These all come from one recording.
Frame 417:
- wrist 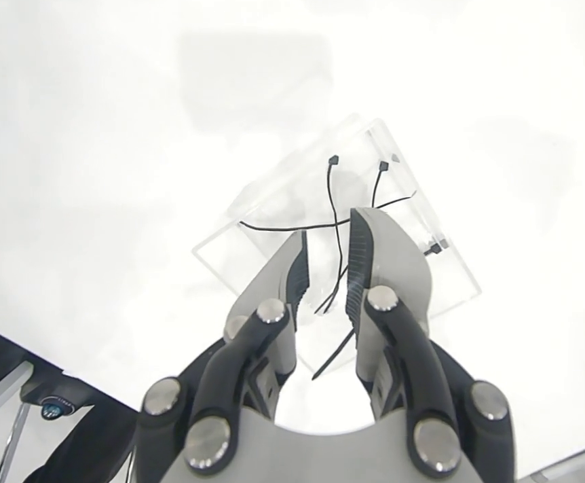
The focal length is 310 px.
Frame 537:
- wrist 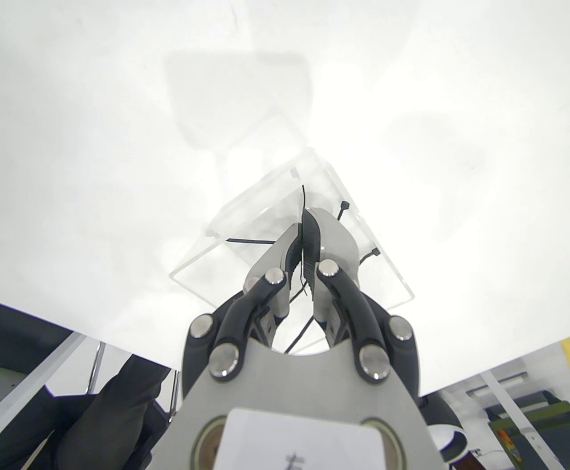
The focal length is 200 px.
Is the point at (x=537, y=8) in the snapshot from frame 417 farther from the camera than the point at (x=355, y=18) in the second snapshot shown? Yes
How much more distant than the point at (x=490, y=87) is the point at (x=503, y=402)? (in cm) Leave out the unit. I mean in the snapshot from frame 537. 111
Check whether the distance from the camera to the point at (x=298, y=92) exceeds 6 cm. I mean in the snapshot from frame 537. Yes
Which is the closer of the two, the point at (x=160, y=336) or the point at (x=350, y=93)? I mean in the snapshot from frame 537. point at (x=350, y=93)
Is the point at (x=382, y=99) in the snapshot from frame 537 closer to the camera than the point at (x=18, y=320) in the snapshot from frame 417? Yes
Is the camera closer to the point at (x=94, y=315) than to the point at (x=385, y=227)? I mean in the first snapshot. No
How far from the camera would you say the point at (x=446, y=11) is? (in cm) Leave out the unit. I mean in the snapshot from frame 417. 12
